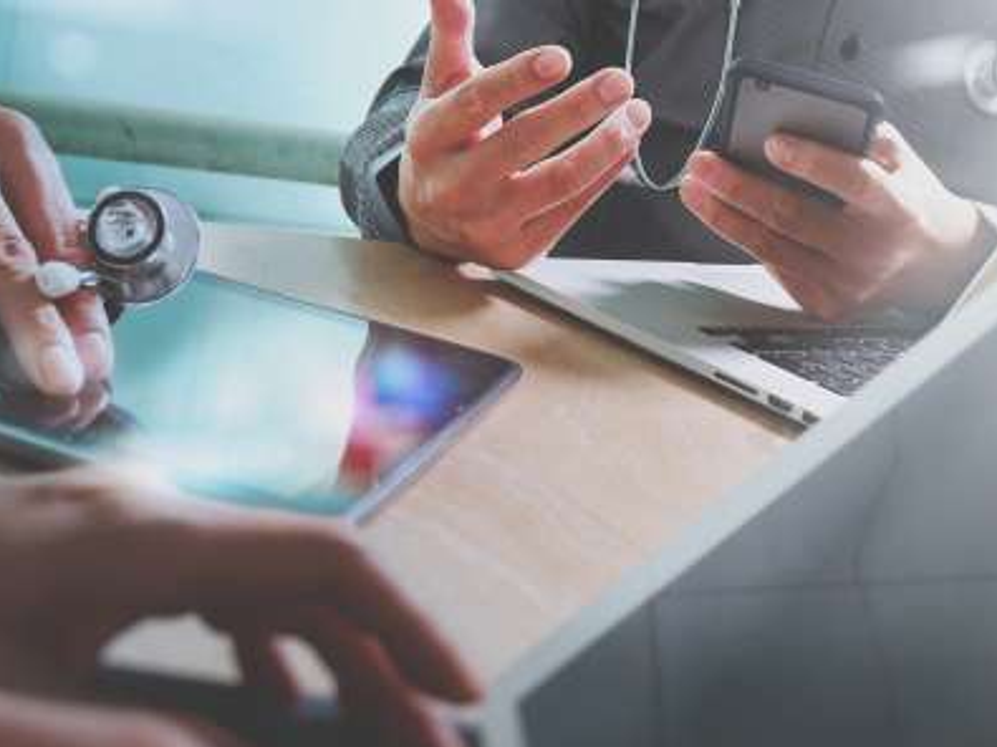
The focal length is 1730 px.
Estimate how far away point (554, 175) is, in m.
0.816
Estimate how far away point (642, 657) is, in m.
0.484
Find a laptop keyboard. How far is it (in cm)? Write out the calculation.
Pixel: (824, 352)
Edge pixels: (702, 331), (902, 354)
Size in the image = √((902 - 702)² + (354 - 331)²) = 201 px
Real size ≈ 9.1 cm
Depth = focal length · real size / size in the image = 1730 · 9.1 / 201 = 78.3 cm
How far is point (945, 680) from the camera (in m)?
0.489
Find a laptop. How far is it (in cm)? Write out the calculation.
Pixel: (725, 329)
Edge pixels: (498, 273), (882, 369)
Size in the image = √((882 - 498)² + (369 - 273)²) = 396 px
Real size ≈ 18.2 cm
Depth = focal length · real size / size in the image = 1730 · 18.2 / 396 = 79.5 cm
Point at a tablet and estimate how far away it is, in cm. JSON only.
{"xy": [215, 399], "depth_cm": 63.6}
